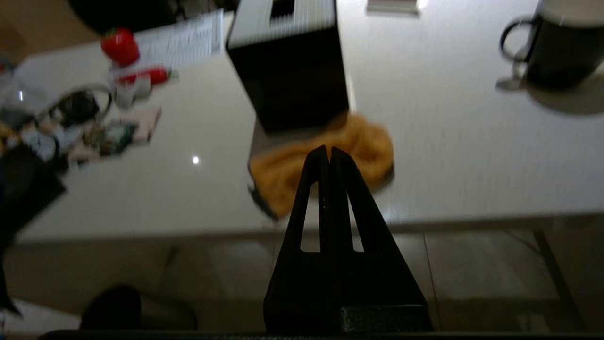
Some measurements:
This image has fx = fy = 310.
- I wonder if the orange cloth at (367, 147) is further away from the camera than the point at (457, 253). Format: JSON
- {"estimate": false}
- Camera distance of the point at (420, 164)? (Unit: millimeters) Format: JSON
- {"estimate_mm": 385}
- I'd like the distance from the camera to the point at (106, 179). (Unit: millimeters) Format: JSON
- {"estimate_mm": 502}
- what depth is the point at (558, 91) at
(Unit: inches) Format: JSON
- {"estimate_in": 15.4}
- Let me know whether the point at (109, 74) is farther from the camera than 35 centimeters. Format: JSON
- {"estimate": true}
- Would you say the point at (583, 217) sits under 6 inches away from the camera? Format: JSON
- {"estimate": false}
